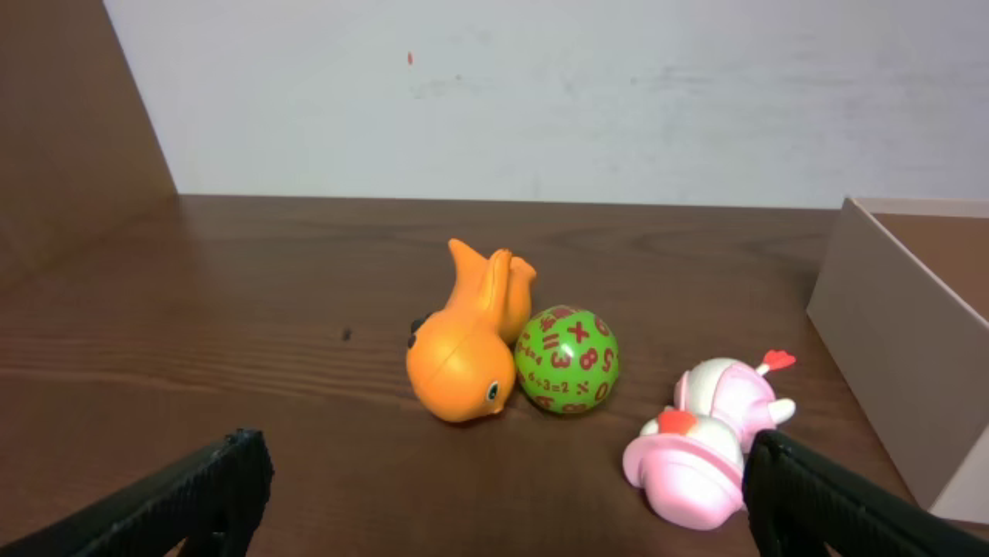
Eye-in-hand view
Carrying the pink-and-white toy at (727,393) to the orange toy at (458,361) means a horizontal move to the left in the frame.
Left/right direction to push the green ball to the pink-and-white toy at (727,393): right.
